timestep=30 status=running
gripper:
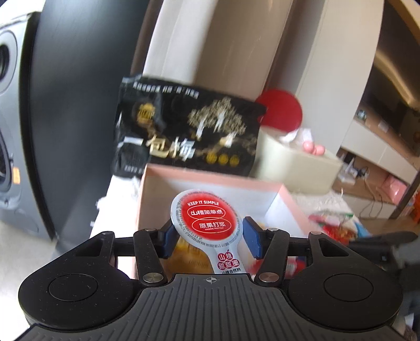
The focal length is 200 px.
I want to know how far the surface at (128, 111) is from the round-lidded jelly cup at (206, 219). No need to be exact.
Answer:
~8 inches
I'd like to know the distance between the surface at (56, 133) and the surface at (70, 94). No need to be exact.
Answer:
~5 inches
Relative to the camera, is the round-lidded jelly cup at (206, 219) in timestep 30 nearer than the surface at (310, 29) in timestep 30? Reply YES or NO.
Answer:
YES
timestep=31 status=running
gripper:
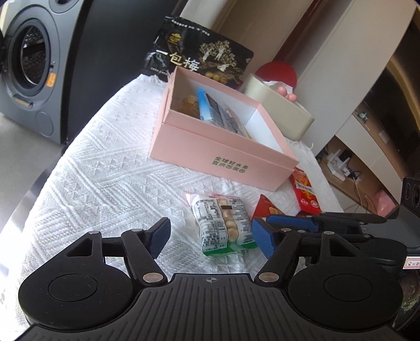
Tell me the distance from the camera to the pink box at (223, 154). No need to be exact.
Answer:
~9 inches
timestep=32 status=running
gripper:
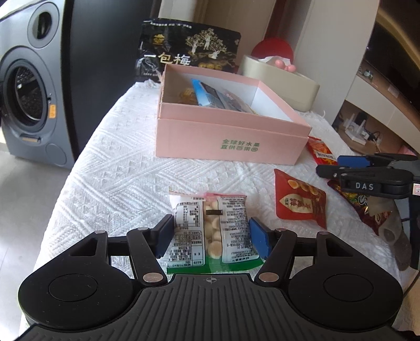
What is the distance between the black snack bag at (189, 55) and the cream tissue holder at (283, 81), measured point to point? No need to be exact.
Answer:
~10 inches
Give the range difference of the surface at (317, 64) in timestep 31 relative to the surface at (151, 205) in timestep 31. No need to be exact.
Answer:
~26 inches
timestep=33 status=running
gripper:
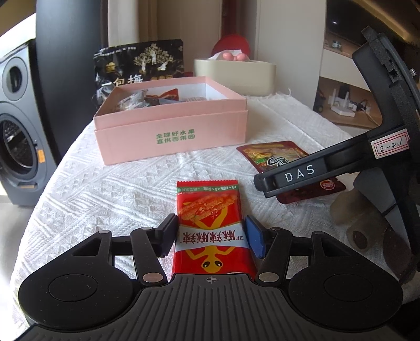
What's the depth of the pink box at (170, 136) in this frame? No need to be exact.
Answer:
~9 inches
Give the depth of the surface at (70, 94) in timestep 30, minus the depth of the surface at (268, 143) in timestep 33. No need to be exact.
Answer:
2 inches
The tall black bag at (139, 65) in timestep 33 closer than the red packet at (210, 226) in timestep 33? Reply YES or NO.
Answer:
NO
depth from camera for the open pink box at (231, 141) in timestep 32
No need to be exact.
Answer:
~9 inches
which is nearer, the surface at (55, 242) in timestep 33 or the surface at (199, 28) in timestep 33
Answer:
the surface at (55, 242) in timestep 33
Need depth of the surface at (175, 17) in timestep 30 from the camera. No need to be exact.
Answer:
~10 inches
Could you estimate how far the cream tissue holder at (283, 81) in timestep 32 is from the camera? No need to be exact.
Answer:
~17 inches
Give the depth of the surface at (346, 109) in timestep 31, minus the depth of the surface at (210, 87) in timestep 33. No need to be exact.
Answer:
23 inches
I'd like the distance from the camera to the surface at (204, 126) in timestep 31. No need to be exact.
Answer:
~8 inches
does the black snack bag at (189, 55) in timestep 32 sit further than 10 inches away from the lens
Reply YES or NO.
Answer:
YES
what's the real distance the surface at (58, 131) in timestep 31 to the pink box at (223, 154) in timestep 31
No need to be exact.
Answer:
~33 inches
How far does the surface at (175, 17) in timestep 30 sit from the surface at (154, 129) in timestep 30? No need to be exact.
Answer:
~8 inches
